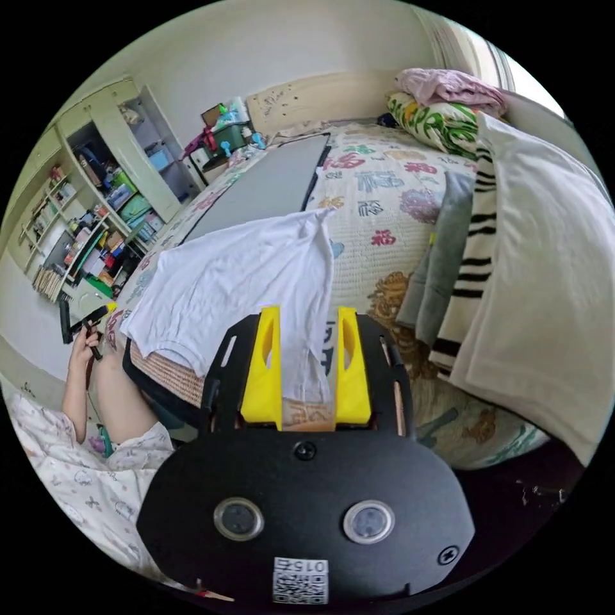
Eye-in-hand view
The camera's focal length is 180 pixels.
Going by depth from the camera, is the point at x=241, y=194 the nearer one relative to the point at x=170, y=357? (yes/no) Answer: no
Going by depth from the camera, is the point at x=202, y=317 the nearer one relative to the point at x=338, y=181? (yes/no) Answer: yes
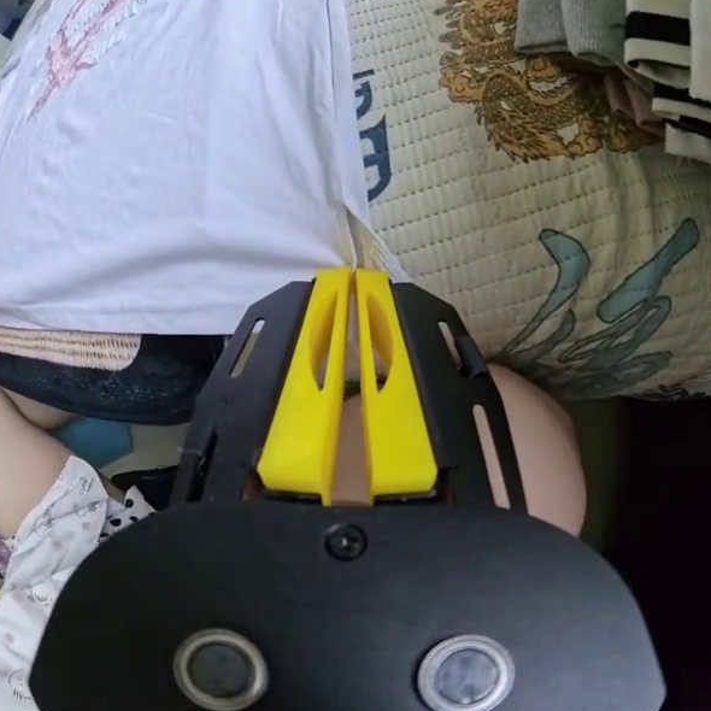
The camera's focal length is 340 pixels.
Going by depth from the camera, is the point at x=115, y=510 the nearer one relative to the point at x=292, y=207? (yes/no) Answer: no
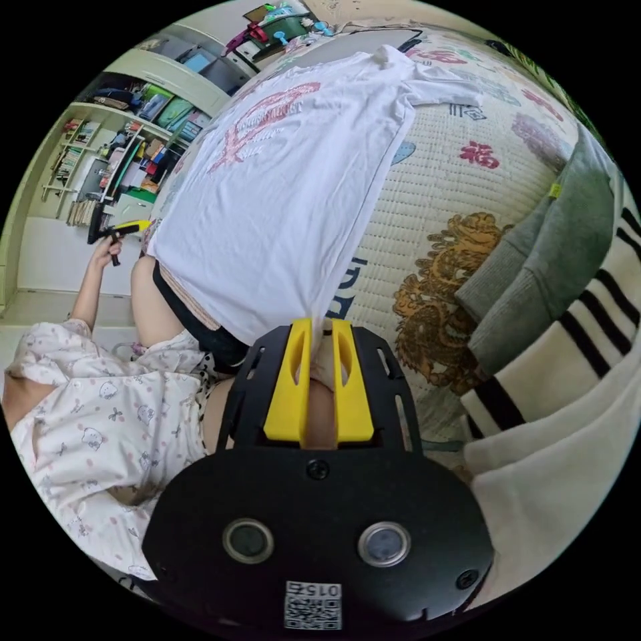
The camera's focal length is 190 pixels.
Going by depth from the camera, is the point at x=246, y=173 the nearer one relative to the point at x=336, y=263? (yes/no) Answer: no
